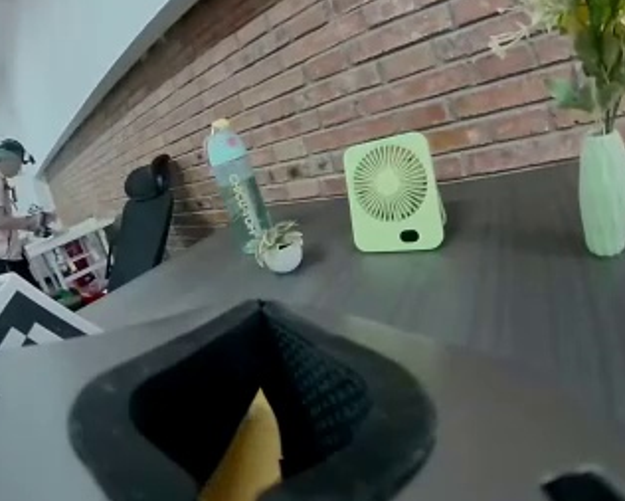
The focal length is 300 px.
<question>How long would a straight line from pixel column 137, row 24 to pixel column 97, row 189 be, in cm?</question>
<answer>158.8 cm.</answer>
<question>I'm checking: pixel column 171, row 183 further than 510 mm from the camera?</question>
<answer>Yes.</answer>
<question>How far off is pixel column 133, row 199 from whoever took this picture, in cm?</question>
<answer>116.4 cm.</answer>
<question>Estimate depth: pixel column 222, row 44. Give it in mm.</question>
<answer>714 mm.</answer>
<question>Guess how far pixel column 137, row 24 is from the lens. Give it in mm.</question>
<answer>669 mm.</answer>
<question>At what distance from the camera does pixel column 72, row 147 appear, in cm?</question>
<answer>186.4 cm.</answer>
